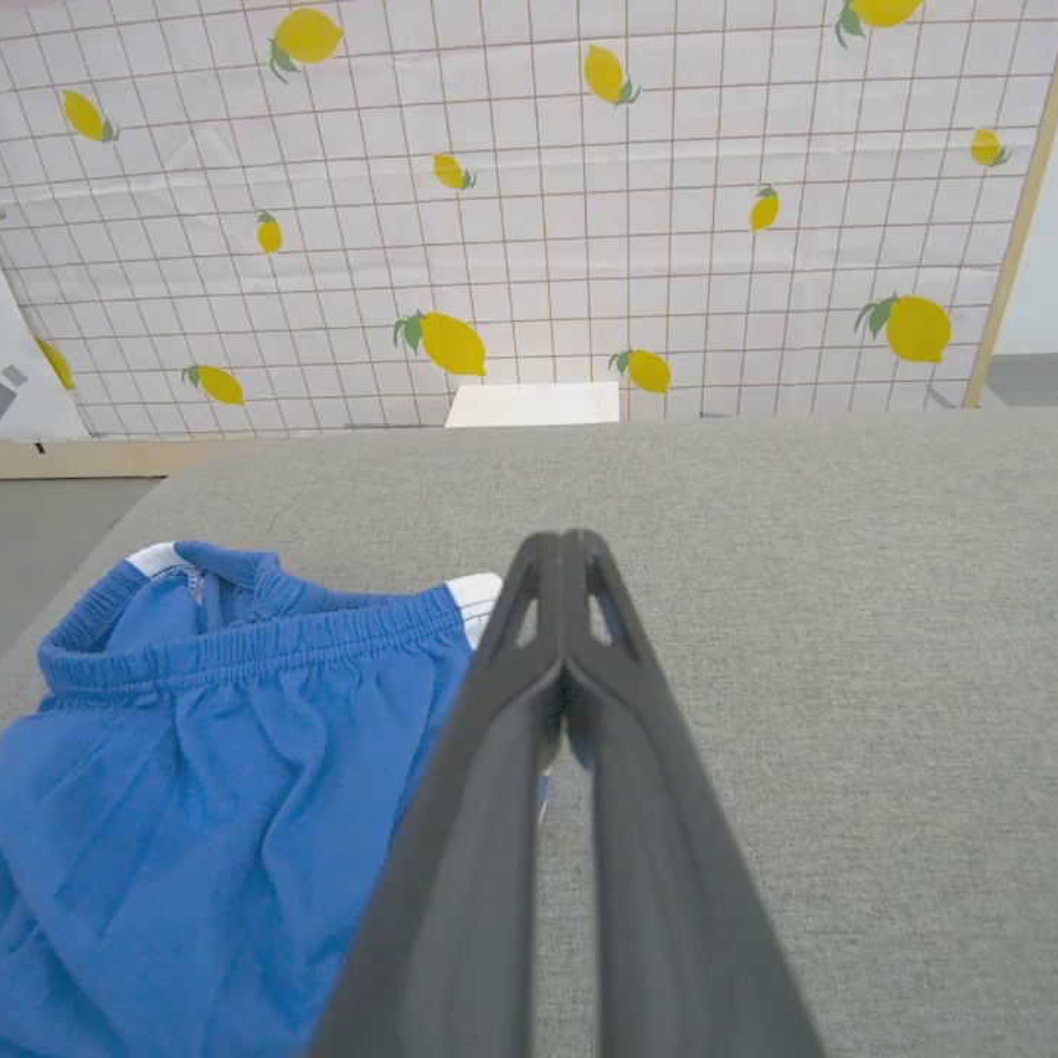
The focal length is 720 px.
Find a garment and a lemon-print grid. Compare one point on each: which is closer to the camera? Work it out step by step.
Garment: at (174, 842), depth ≈ 18.8 cm
Lemon-print grid: at (591, 254), depth ≈ 84.9 cm
Compare the depths: 18.8 < 84.9
Answer: garment
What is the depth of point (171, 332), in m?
0.94
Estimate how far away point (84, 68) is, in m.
0.76
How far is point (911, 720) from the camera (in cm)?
24.5
